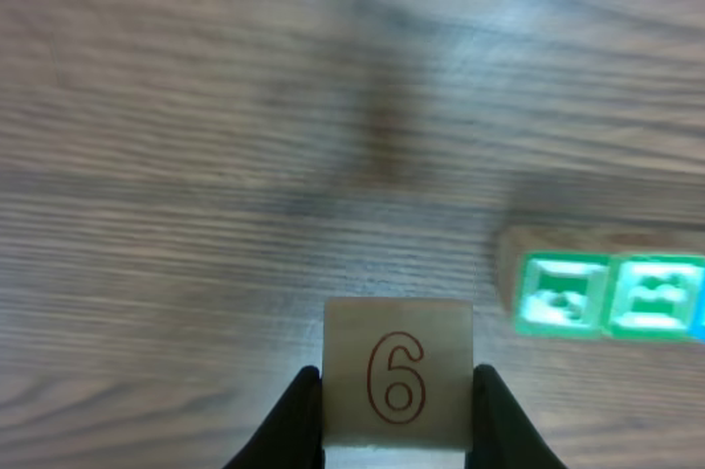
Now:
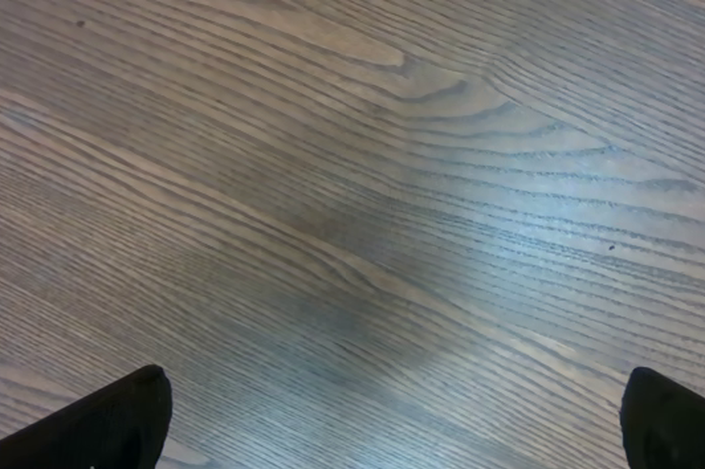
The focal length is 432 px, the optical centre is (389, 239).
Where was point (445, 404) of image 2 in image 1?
[52, 148]
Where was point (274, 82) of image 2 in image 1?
out of view
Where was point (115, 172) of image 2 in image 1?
out of view
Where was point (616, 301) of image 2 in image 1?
out of view
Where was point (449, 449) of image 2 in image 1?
[101, 218]
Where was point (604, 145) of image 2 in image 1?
out of view
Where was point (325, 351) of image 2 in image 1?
out of view
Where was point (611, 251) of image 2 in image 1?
out of view
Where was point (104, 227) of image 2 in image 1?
out of view
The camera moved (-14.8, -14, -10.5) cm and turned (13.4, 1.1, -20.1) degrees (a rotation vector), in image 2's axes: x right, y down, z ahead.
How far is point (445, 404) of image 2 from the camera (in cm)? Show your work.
Same point in image 1: (52, 148)
Lens distortion: small
Without the rotation = (52, 148) rotated by (-13.4, -1.1, 20.1) degrees = (89, 141)
Disparity in x = 89 - 445 = -356 px
Pixels from centre = 89 - 389 = -300 px
Depth = (focal length · move right - pixels from centre · move ahead) / disparity = (432 · (-14.8) - (-300) · (-10.5)) / (-356) = (-6393.6 - 3150) / (-356) = -9543.6 / (-356) = 26.8 cm
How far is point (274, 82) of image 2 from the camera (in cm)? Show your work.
Same point in image 1: out of view, so can't triangulate
Depth ≈ 25.9 cm
